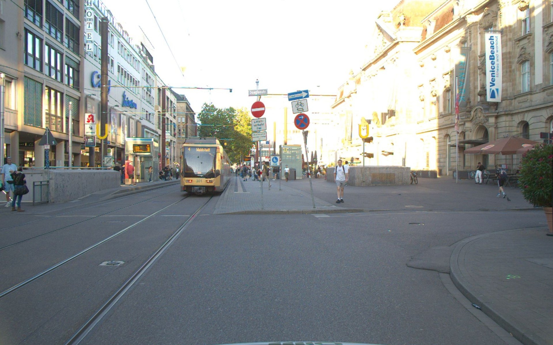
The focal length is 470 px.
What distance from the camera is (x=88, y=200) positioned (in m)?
23.0

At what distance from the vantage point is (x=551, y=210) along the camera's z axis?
1125cm

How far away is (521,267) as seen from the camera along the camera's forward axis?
7.11m

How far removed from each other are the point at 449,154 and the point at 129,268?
173ft

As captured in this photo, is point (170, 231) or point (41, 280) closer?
point (41, 280)

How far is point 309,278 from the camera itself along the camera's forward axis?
6.58 m

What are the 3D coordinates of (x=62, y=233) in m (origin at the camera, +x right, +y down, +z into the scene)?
(-5.30, 1.49, 11.28)

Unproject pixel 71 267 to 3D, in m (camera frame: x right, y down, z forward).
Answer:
(-3.38, 1.51, 7.51)

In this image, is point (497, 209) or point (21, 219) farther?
point (497, 209)

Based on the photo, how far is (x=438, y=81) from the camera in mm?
56937

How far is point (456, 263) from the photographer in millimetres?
7357

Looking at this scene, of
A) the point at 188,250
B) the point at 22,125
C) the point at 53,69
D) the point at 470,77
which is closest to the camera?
the point at 188,250

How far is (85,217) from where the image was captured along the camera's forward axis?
15242 mm

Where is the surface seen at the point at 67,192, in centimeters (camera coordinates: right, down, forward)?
(-1018, 104, 2221)

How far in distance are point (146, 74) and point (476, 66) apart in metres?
53.4

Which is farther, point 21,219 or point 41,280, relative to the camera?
point 21,219

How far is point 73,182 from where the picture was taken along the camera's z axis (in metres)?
23.0

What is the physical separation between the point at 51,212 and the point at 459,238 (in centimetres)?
1364

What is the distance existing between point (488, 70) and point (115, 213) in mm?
36779

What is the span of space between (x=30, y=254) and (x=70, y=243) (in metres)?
1.26

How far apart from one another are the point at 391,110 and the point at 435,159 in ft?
37.2

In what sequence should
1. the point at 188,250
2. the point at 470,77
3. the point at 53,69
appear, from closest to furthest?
the point at 188,250, the point at 53,69, the point at 470,77

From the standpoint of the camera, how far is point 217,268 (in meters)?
7.28
